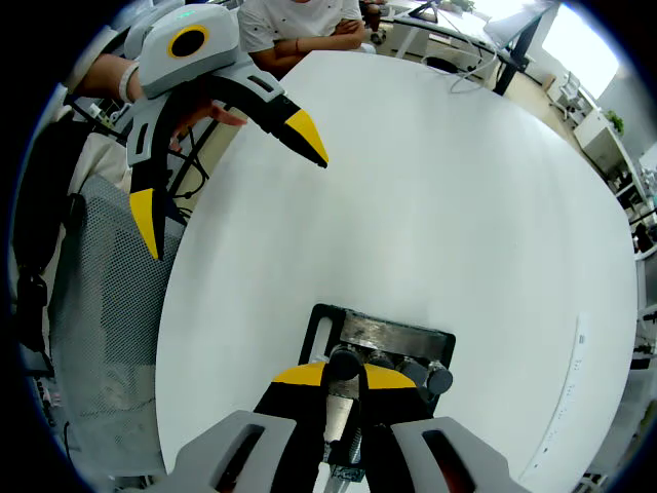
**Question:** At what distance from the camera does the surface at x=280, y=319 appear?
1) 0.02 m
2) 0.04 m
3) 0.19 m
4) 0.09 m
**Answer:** 3

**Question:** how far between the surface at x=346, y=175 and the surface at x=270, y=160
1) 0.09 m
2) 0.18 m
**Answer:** 1

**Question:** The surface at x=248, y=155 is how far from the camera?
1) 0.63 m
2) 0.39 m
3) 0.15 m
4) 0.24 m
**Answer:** 4

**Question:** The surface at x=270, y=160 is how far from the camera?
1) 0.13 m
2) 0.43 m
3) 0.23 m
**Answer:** 3

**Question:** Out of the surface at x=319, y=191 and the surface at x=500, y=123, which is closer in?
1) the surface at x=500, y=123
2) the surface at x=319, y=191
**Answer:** 2

